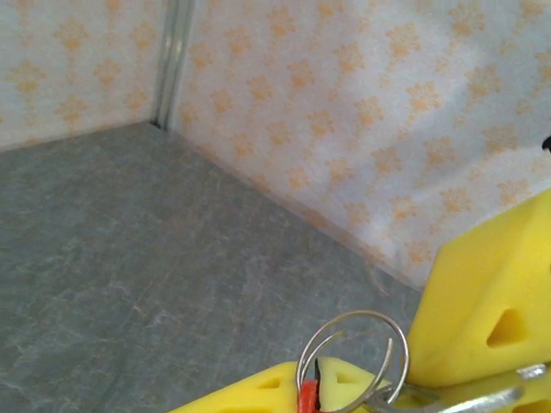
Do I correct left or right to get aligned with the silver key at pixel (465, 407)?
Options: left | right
right
